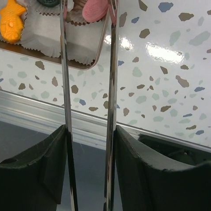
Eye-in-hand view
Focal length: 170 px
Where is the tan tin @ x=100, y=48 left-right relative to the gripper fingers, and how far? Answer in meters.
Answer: 0.012 m to the right, approximately.
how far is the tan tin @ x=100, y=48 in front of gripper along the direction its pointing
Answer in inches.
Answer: Roughly 5.0 in.
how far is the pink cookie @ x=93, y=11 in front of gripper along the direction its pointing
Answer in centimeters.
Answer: I'd say 15.6 cm.
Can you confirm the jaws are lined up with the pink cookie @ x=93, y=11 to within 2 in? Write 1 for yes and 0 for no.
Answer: 1
